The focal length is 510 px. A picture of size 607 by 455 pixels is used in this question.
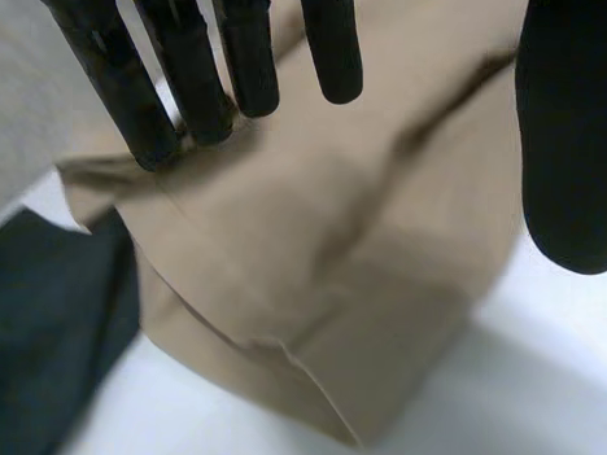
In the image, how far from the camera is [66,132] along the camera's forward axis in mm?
656

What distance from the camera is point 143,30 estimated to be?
26.16 inches

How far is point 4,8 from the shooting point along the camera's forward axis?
58.5 cm

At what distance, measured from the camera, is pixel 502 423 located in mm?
289

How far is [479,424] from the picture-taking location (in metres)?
0.293

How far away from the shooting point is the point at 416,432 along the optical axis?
11.89 inches

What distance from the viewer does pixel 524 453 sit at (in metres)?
0.275
